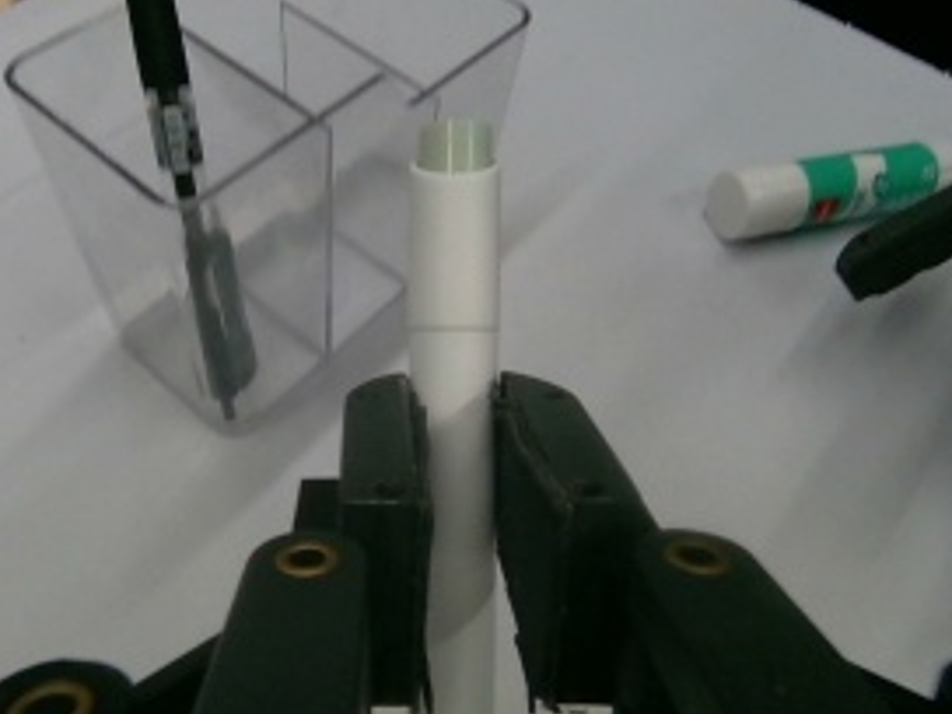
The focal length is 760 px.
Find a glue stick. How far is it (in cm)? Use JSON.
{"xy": [862, 183], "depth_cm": 27.7}
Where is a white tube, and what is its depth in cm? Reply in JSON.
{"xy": [453, 173], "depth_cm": 8.9}
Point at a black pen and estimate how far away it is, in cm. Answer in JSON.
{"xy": [229, 348], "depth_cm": 20.0}
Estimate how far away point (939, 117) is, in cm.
33.2
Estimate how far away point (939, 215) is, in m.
0.23
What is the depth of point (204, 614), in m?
0.21
